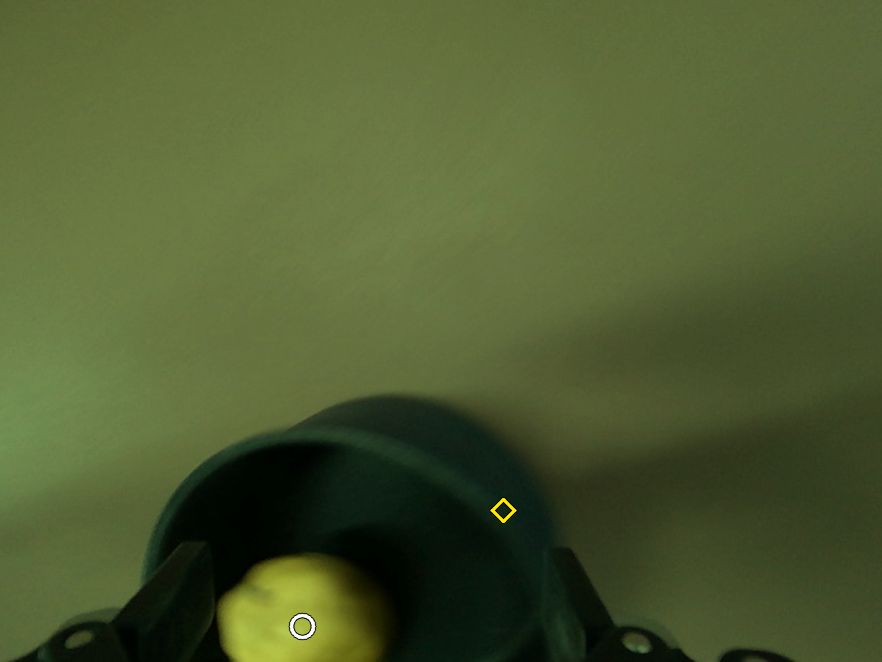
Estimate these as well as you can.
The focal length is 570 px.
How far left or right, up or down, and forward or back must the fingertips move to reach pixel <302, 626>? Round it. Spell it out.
left three centimetres, down five centimetres and forward five centimetres

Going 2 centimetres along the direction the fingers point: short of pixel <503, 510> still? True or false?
true

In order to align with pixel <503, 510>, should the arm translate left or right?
right

